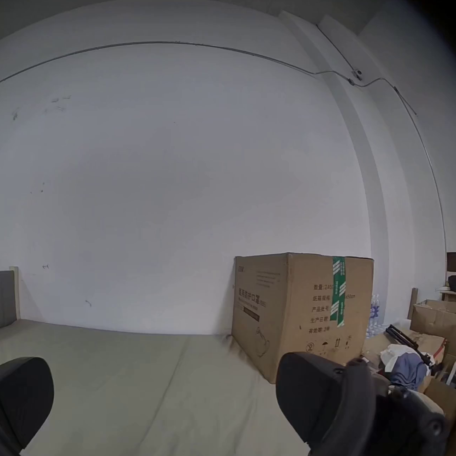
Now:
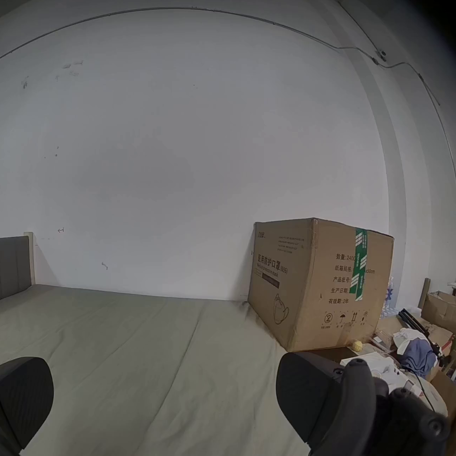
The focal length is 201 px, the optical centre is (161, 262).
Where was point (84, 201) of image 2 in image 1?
[69, 238]
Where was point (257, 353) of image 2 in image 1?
[238, 387]
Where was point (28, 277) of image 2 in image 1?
[13, 312]
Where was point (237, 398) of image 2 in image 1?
[218, 432]
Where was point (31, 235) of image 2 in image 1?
[16, 269]
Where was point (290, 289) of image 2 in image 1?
[270, 322]
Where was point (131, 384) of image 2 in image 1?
[113, 421]
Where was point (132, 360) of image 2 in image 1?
[115, 397]
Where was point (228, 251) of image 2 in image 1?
[210, 286]
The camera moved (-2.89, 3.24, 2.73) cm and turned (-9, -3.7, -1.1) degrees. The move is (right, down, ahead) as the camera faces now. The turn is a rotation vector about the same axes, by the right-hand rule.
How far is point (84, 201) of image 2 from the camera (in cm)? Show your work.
Same point in image 1: (69, 238)
Lens distortion: too large to triangulate
Depth ≈ 121.4 cm
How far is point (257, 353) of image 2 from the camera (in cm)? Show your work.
Same point in image 1: (238, 387)
Lens distortion: too large to triangulate
Depth ≈ 61.9 cm
